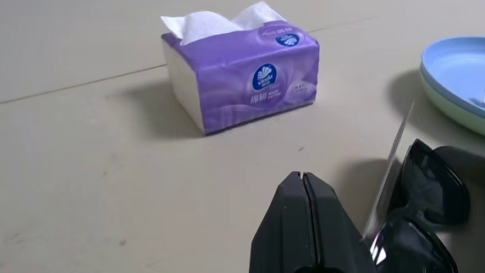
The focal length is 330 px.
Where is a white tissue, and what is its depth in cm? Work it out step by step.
Position in the image: (200, 25)
Edges: (170, 30), (279, 14)
Span in the image = √((279 - 170)² + (30 - 14)²) = 110 px
True span ≈ 10.3 cm
Distance = focal length · true span / span in the image = 330 · 10.3 / 110 = 30.9 cm
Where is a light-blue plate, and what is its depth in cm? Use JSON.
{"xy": [460, 65], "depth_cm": 38.1}
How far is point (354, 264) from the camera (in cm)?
8.1
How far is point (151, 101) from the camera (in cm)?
33.3
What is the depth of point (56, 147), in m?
0.28
